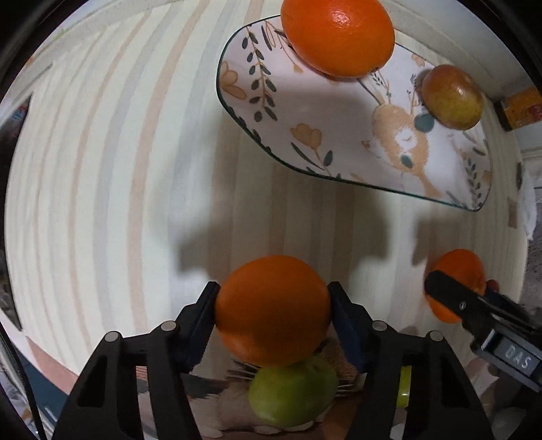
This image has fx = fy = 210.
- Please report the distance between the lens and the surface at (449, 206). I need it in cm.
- From the viewpoint of this photo, the surface at (449, 206) is 14.6 centimeters away.
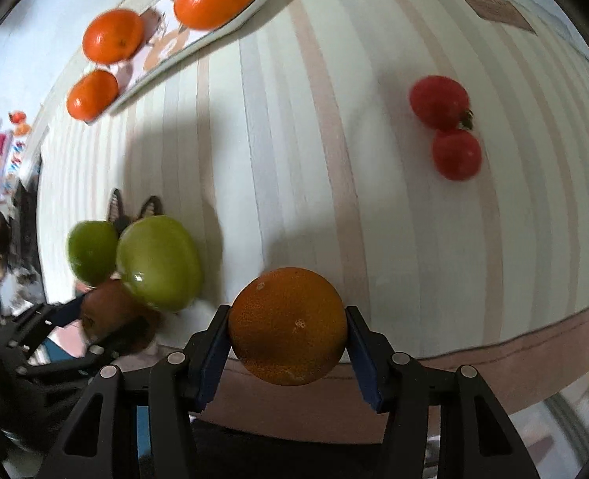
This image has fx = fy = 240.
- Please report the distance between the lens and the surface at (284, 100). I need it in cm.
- From the viewpoint of this photo, the surface at (284, 100) is 13.7 centimeters away.
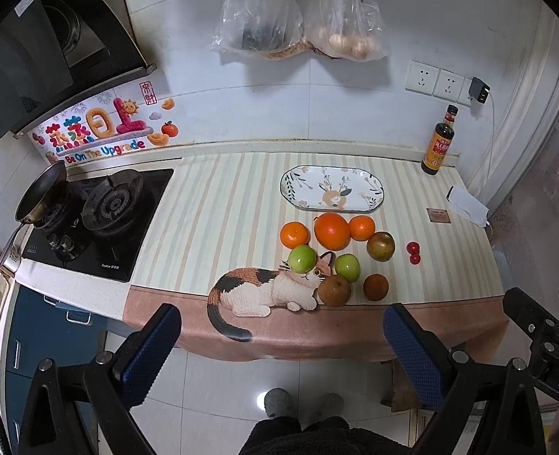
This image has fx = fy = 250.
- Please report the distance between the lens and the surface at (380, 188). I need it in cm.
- From the viewpoint of this photo, the surface at (380, 188) is 61.9 centimeters away.
